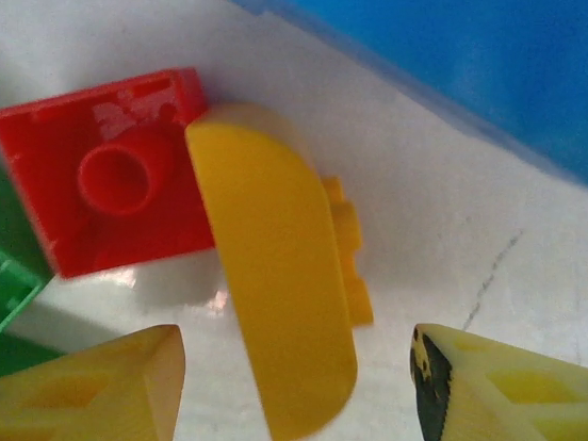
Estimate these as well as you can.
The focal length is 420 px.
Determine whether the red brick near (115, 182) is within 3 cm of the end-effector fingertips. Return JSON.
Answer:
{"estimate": false}
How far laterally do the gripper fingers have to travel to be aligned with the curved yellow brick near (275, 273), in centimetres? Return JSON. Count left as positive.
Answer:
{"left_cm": 0.4}
